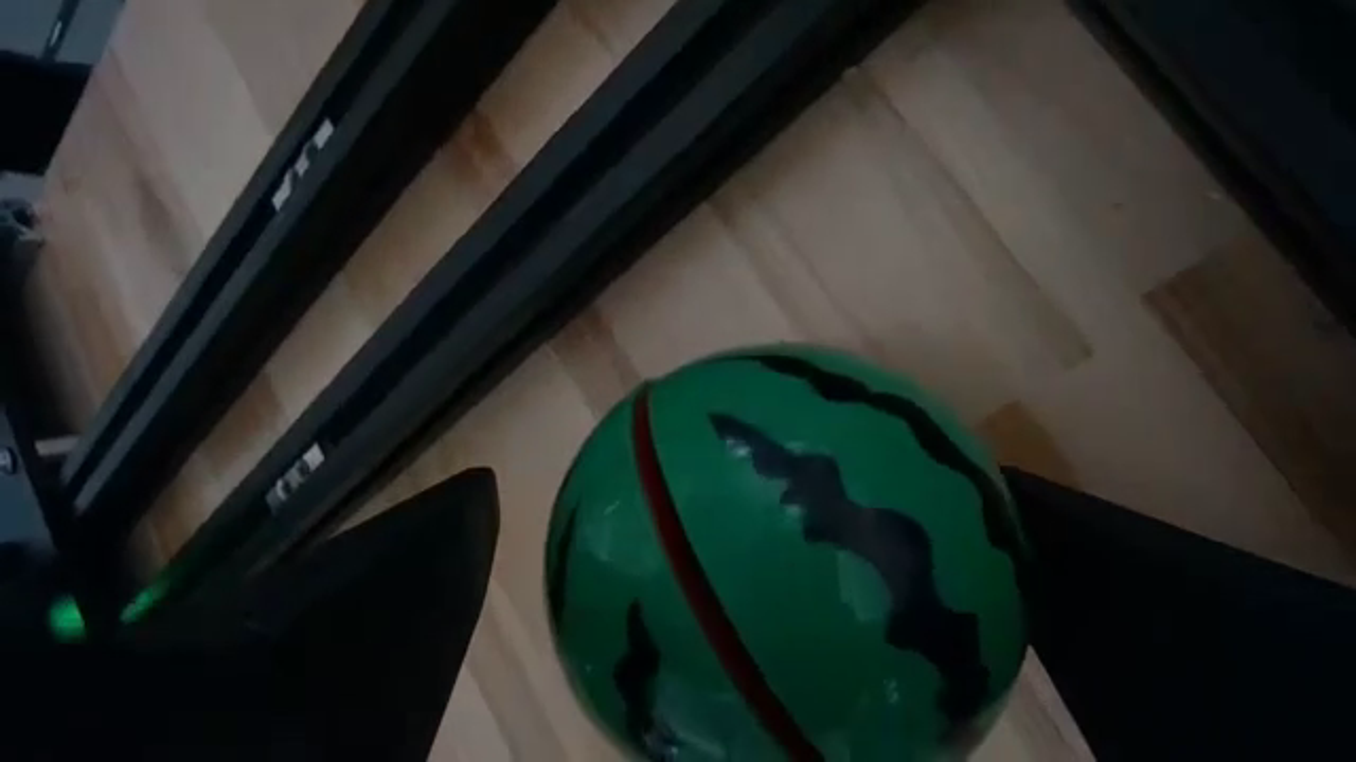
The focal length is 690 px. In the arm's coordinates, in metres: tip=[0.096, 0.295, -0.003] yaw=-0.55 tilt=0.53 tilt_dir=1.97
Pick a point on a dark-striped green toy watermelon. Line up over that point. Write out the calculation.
Dark-striped green toy watermelon: pixel (784, 542)
Spot straight below the gripper: (746, 507)
Offset right in the image ~ 0.017 m
Offset up in the image ~ 0.005 m, after correcting for the viewing angle (in raw pixels, the point is below the landing spot)
Image right, in the arm's axes = (cos(yaw), sin(yaw)) = (cos(-0.55), sin(-0.55)) = (0.853, -0.523)
Image up, in the arm's axes = (-sin(yaw), cos(yaw)) = (0.523, 0.853)
Move = offset right * image right + offset up * image up = 0.017 * (0.853, -0.523) + 0.005 * (0.523, 0.853) = (0.017, -0.005) m
Target = tip + move = (0.096, 0.295) + (0.017, -0.005) = (0.113, 0.290) m
Length of the move = sqrt(0.017**2 + (-0.005)**2) = 0.018 m
Lined up before the move (within 0.02 m)? 0.018 < 0.02, so yes
